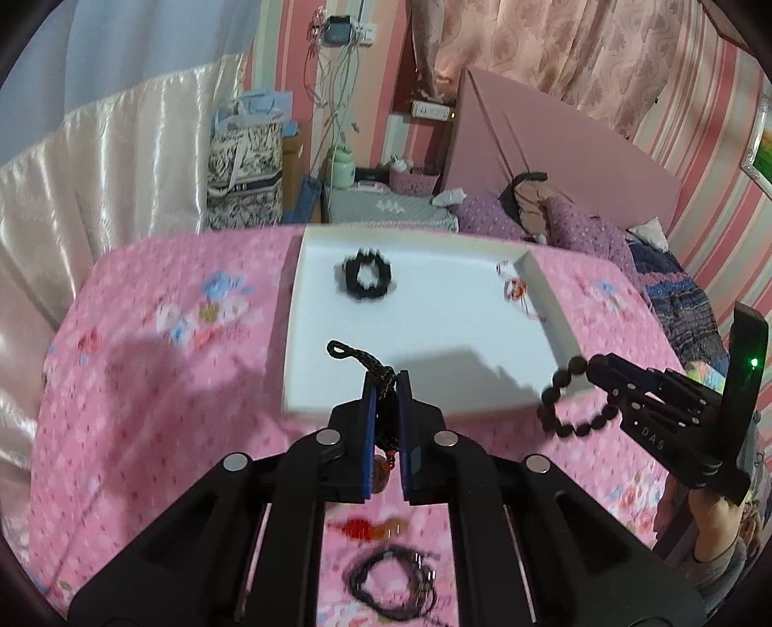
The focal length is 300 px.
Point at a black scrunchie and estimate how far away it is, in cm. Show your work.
Position in the image: (352, 266)
Endpoints: (345, 275), (391, 273)
Size in pixels = √((391 - 345)² + (275 - 273)²) = 46 px
True size ≈ 5.6 cm
Distance from the camera = focal length · true size / size in pixels = 300 · 5.6 / 46 = 36.5 cm
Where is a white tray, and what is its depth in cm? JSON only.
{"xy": [473, 353], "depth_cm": 31.8}
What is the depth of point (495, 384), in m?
0.296
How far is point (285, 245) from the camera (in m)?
0.372
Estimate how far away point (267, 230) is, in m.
0.385
